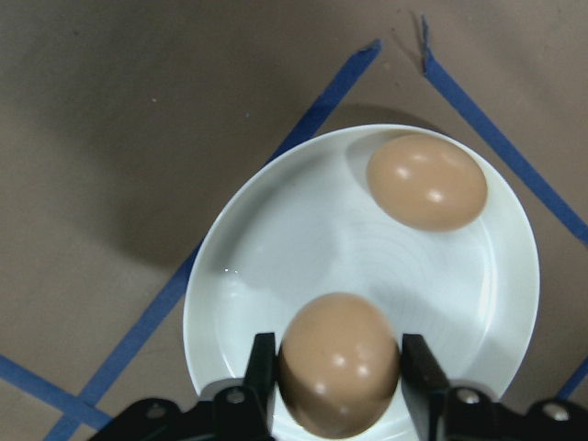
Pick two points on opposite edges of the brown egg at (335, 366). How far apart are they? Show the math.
Physical size ≈ 3.8 cm
Edge pixels: (279, 366), (399, 366)
Size in pixels = 399 - 279 = 120 px
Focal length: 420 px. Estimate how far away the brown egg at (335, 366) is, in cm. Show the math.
Depth = focal length * physical size / size in pixels = 420 * 3.8 / 120 = 13.3 cm
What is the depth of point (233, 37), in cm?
18.9
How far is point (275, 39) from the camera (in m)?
0.193
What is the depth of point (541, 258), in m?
0.247
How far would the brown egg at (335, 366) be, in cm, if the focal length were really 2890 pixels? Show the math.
Depth = focal length * physical size / size in pixels = 2890 * 3.8 / 120 = 91.5 cm
